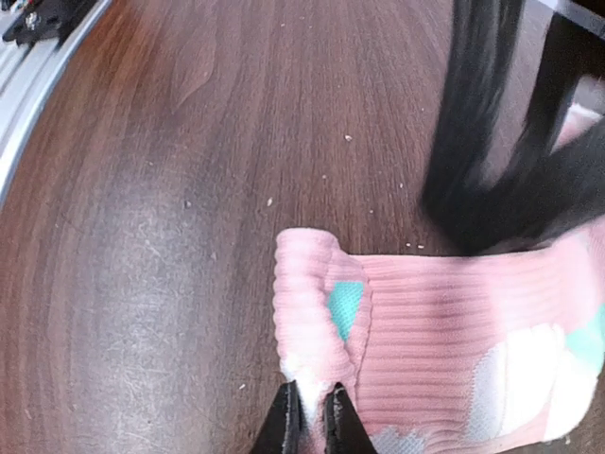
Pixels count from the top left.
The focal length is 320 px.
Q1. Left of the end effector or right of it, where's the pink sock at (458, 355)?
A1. right

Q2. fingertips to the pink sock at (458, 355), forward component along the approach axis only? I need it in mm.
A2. 13

